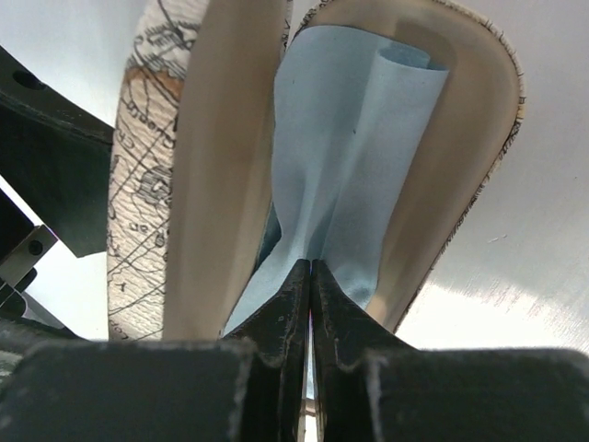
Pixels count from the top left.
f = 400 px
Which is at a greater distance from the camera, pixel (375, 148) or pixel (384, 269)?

Pixel (384, 269).

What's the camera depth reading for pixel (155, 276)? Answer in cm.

Around 7.2 cm.

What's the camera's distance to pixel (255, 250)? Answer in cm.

Around 13.3 cm.

